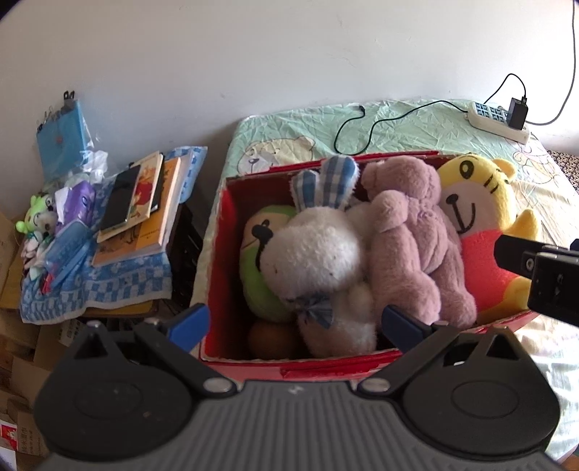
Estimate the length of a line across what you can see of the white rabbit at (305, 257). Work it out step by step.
Physical size ≈ 7.3 cm
Opposite edges: (261, 260), (366, 254)
Size in pixels = √((366 - 261)² + (260 - 254)²) = 105 px
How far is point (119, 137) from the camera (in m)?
0.612
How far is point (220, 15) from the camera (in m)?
0.406
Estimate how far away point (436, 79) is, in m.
0.532
